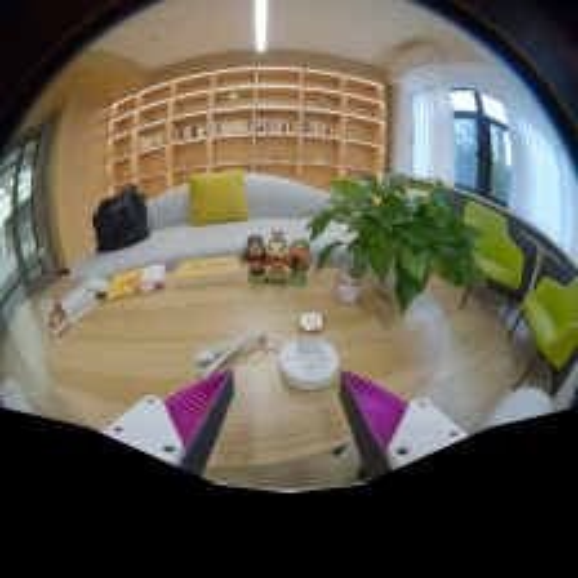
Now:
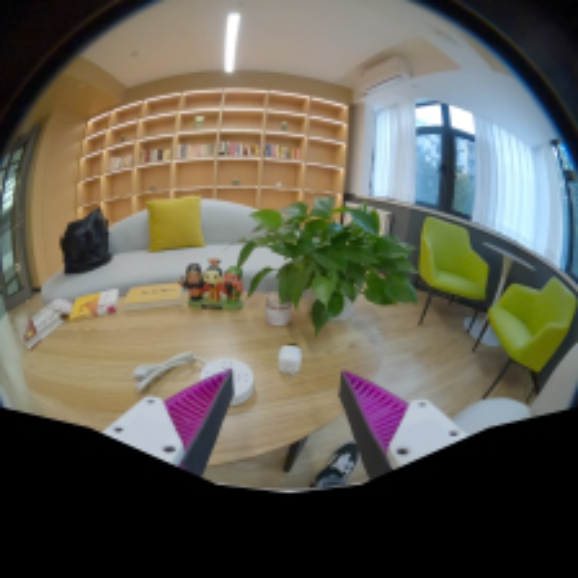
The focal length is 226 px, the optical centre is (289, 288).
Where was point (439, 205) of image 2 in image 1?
[478, 189]
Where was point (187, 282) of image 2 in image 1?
[247, 255]
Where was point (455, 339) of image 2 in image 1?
[492, 326]
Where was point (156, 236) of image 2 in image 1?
[198, 210]
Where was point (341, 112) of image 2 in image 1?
[378, 91]
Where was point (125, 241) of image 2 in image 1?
[164, 216]
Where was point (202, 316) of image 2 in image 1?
[265, 290]
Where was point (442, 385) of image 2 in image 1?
[481, 372]
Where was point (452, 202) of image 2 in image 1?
[490, 188]
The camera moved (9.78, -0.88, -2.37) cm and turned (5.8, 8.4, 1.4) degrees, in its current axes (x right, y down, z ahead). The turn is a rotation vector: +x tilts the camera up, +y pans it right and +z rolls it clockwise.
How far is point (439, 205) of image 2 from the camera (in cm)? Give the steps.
Match in image 1: (478, 189)
Lens distortion: too large to triangulate
Depth ~ 215.4 cm
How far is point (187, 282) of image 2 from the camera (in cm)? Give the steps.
Match in image 1: (247, 255)
Lens distortion: too large to triangulate
Depth ~ 62.9 cm
